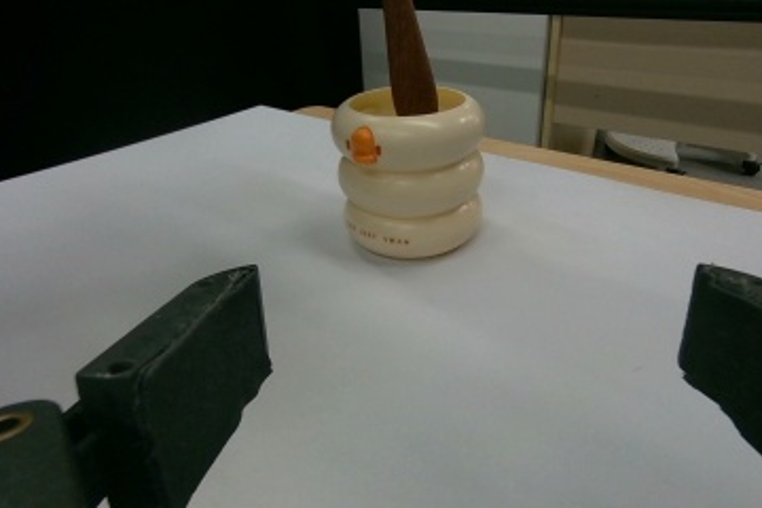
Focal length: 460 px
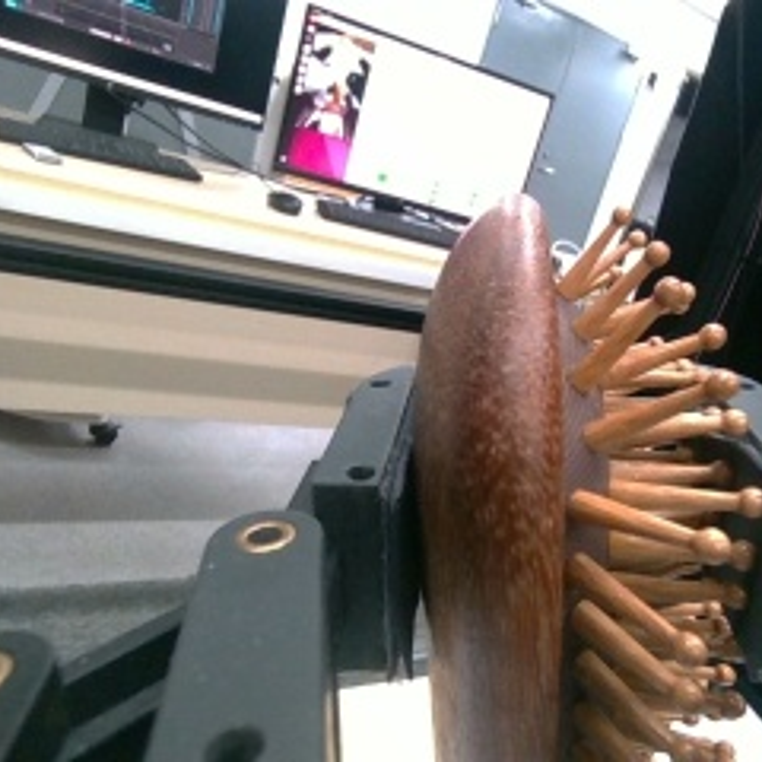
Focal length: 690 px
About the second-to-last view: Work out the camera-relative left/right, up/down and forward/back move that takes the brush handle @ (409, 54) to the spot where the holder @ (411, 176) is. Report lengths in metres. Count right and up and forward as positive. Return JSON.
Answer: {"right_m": 0.002, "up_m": -0.079, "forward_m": -0.003}
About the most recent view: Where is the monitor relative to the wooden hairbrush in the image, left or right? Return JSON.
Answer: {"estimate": "left"}
